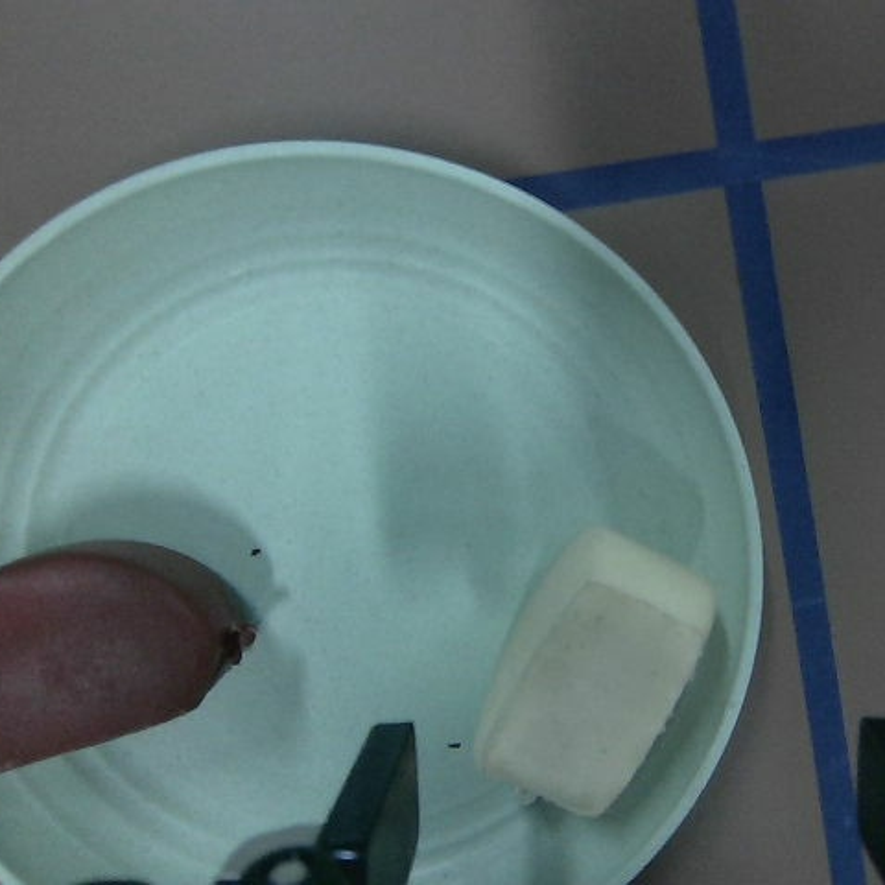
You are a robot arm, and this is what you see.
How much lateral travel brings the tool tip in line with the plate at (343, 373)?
left: 2.6 inches

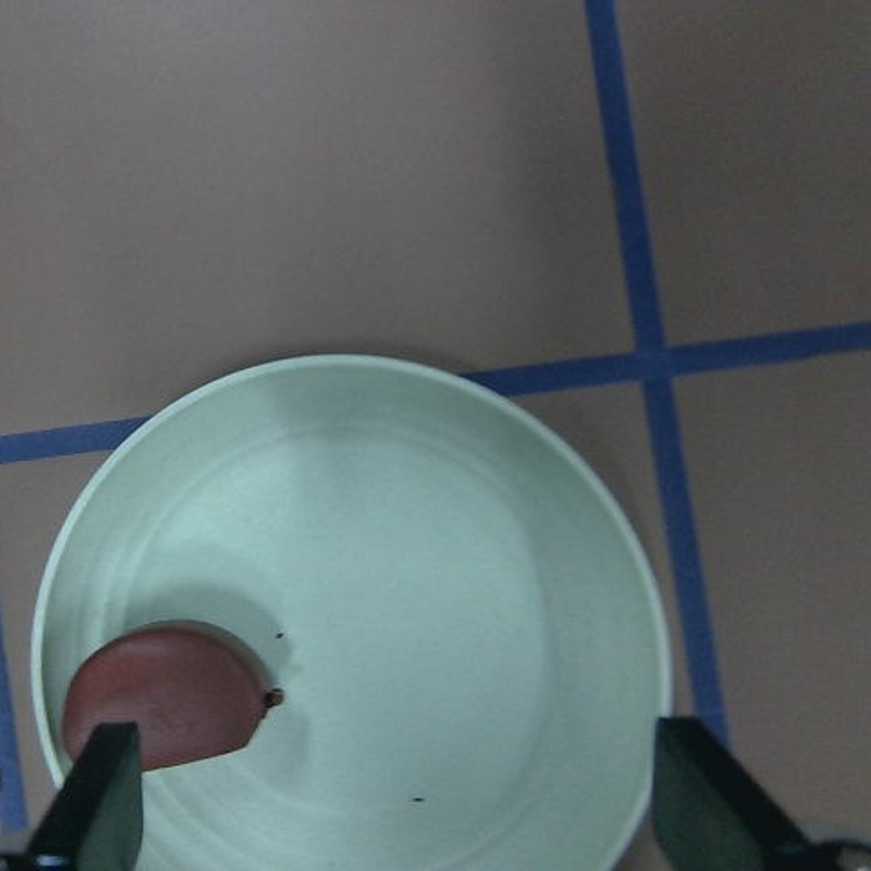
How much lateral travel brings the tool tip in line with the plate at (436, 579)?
right: 1.0 inches

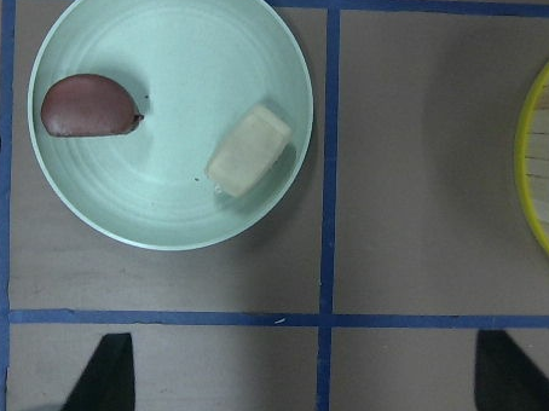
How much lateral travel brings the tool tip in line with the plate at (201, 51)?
left: 2.1 inches

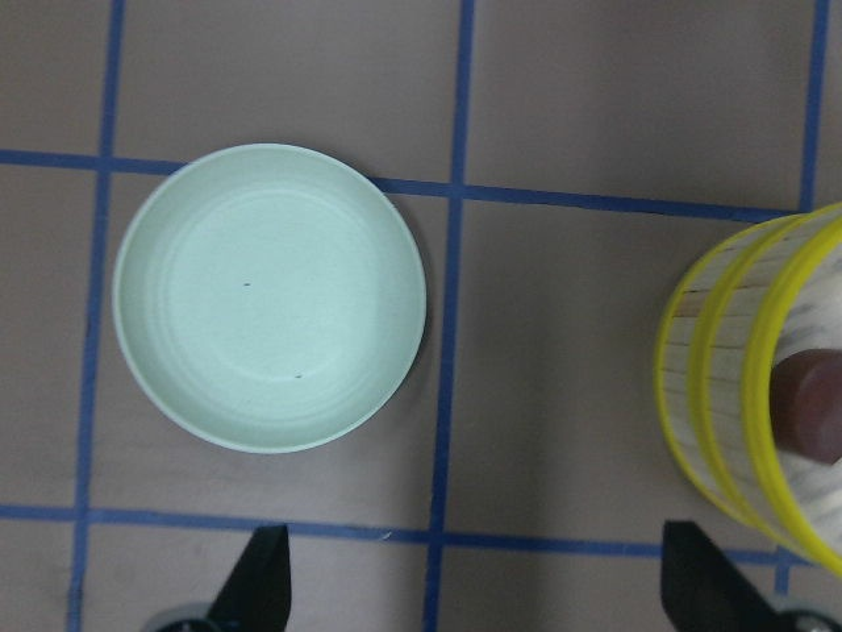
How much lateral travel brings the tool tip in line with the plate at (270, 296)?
left: 4.6 inches

